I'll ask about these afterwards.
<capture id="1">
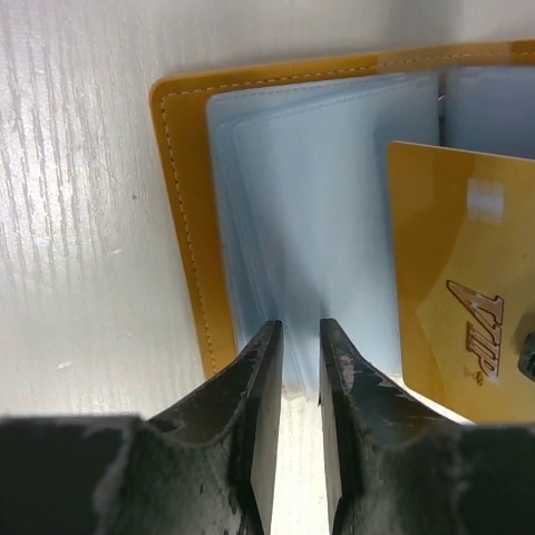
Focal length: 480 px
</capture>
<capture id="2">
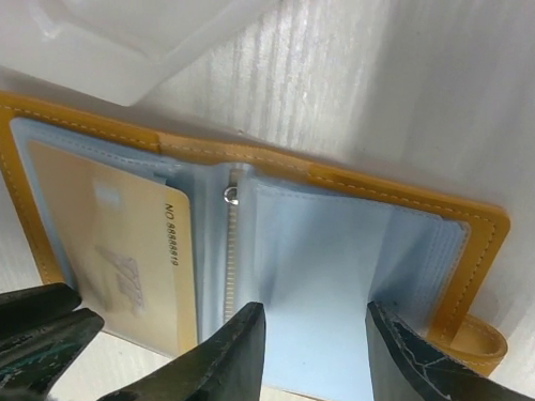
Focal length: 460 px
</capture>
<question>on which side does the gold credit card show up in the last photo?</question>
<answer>Left.</answer>
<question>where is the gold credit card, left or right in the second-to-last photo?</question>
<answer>Right.</answer>
